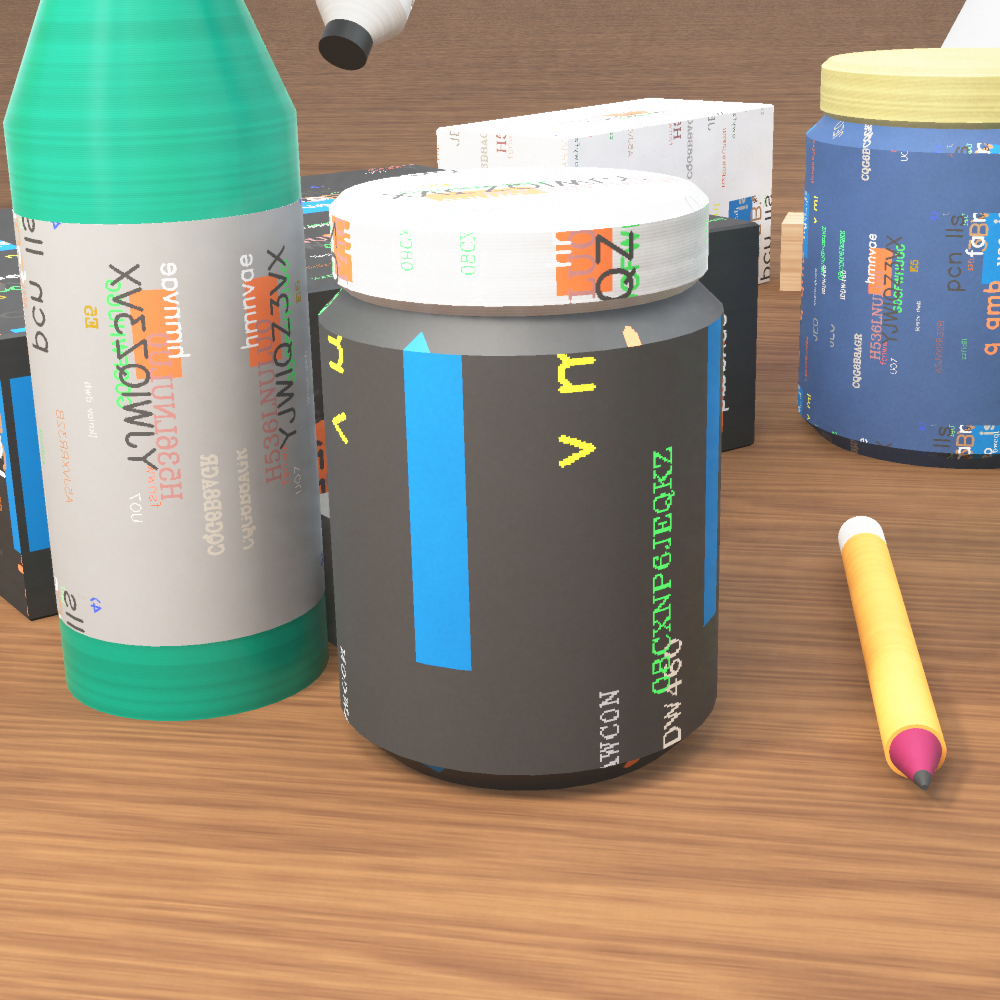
Quick one: the jar at <524, 470> nearer the lens than the pen at <891, 655>? Answer: yes
Could you estimate how much farther point <752, 53> is from the camera than point <294, 590>? Answer: 166.2 cm
Along the viewing direction, how far away is point <250, 79>? Answer: 29.2 cm
Would you say point <631, 205> sits under 20 cm away from the camera? Answer: no
